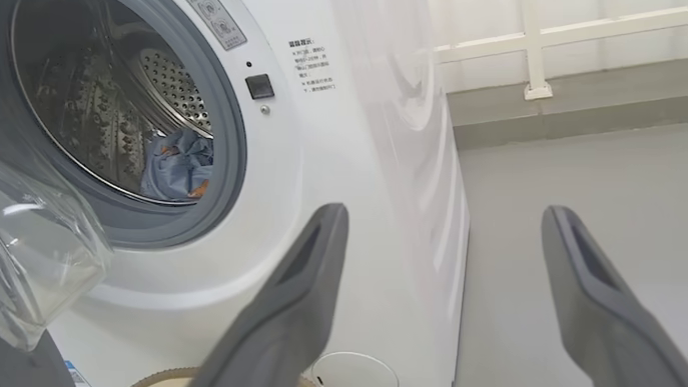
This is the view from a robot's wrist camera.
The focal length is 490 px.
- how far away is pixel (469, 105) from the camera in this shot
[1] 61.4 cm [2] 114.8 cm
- 2
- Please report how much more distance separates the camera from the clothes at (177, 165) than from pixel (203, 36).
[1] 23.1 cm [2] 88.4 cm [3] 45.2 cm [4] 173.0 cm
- 1
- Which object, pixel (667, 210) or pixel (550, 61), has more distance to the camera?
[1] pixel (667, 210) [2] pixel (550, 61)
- 2
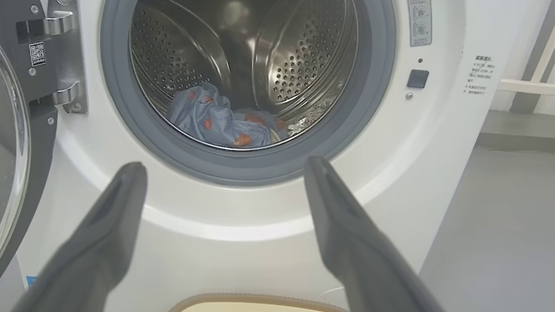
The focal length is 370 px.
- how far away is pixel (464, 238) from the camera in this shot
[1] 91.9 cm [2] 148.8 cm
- 1
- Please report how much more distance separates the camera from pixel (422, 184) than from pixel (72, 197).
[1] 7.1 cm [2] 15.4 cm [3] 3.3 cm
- 1
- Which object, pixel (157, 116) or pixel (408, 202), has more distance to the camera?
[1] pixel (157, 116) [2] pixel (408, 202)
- 2
